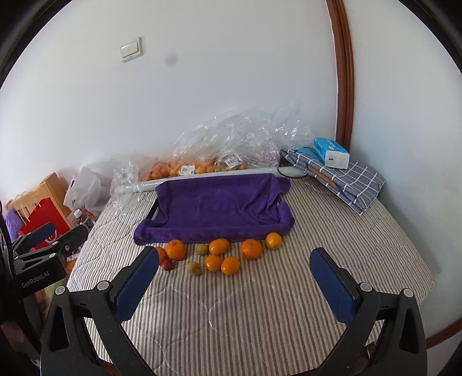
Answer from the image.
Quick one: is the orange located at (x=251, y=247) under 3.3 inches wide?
Yes
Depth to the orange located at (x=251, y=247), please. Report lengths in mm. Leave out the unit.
321
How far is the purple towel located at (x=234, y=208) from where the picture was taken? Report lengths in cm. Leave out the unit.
44.9
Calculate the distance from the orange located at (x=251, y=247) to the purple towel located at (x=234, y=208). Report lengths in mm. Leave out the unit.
147
